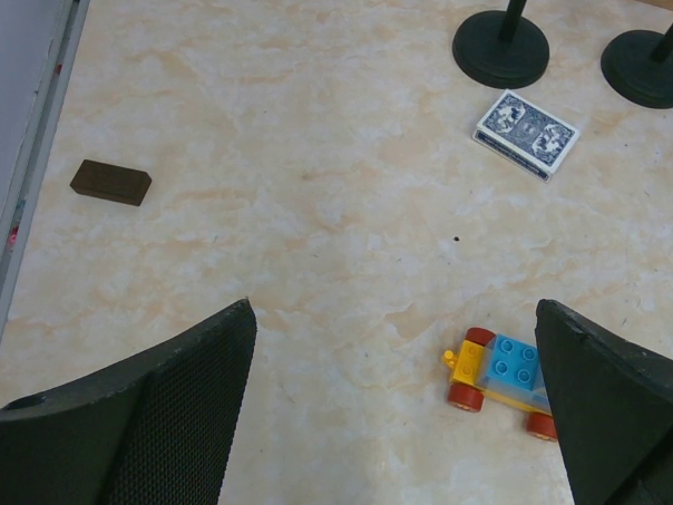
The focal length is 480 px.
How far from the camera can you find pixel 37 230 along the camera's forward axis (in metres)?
0.450

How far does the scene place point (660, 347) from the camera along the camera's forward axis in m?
0.382

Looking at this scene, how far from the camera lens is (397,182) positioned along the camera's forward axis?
1.509 ft

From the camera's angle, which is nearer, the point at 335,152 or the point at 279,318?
the point at 279,318

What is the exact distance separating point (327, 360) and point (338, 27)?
0.378m

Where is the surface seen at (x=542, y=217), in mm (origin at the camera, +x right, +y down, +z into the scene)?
(196, -33, 439)

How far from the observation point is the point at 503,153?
0.466m

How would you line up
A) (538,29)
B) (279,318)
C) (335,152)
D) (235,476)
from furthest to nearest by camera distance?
1. (538,29)
2. (335,152)
3. (279,318)
4. (235,476)

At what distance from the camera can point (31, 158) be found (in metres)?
0.512

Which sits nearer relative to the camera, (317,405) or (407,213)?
(317,405)

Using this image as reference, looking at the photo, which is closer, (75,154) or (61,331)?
(61,331)

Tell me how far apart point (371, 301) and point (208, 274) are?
0.141 metres

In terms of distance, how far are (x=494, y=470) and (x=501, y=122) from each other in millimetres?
321

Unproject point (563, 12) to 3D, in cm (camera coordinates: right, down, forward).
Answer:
(27.8, -29.5, 55.6)

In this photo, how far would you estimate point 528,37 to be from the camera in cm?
51.7

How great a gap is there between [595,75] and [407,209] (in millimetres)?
287

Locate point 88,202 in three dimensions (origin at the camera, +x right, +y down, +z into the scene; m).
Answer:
(-0.221, -0.045, 0.461)

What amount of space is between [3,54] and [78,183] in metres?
0.187

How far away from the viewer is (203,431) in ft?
0.370

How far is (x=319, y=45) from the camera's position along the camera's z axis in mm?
539

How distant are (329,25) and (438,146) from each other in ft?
0.668

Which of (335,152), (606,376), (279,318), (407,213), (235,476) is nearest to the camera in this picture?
(606,376)

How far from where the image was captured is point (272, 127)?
1.613 ft
